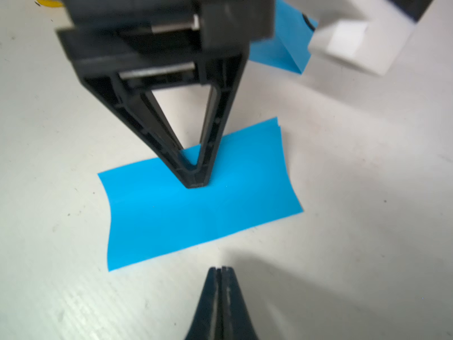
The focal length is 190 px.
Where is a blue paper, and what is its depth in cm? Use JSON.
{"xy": [167, 217], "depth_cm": 12.4}
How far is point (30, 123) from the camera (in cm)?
16.5
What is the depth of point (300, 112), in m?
0.152
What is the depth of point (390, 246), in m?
0.111
